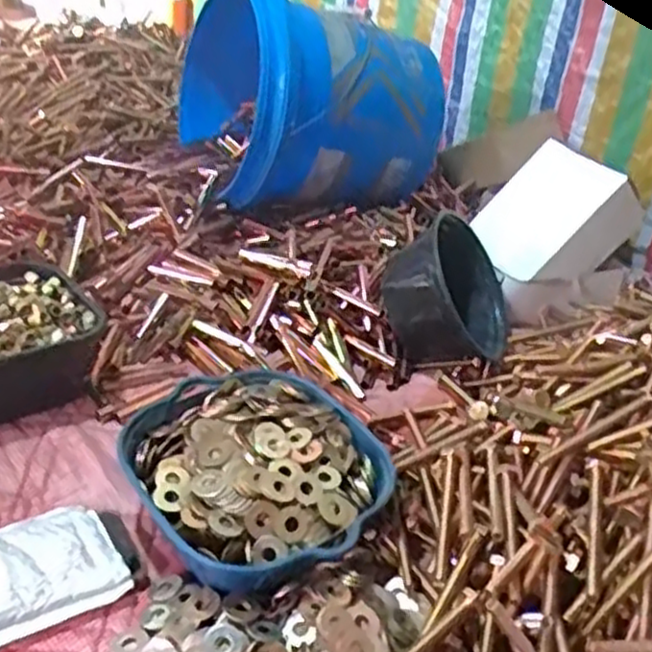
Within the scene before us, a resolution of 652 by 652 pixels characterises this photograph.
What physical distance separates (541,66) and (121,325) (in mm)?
733

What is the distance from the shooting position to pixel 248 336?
776mm

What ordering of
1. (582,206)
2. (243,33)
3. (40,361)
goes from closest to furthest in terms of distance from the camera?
(40,361), (582,206), (243,33)

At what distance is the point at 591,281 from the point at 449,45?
0.546 m

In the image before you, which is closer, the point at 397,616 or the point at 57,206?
the point at 397,616

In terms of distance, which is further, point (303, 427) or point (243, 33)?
point (243, 33)

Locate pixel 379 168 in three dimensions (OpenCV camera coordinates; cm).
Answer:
(6.8, -19.9, 94.6)

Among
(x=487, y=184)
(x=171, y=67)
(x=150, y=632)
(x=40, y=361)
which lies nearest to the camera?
(x=150, y=632)

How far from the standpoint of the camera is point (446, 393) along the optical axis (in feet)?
2.524

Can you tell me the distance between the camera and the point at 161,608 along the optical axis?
1.722ft

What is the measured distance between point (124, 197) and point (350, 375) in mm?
378

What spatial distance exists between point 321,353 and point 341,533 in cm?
29.5

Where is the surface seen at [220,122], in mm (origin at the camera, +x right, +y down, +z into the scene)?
(-148, -284, 1042)

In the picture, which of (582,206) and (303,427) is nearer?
(303,427)

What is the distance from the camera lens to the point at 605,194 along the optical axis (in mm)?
849

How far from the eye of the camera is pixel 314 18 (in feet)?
2.790

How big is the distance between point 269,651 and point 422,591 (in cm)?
13.4

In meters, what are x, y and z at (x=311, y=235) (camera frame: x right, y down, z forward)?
(-0.017, -0.109, 0.900)

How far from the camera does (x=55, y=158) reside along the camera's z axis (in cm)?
101.4

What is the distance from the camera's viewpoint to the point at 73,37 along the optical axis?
128.4 centimetres

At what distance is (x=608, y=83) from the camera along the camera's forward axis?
3.349 feet

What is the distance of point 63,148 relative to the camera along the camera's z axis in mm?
1012

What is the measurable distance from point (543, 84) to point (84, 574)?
3.055 ft
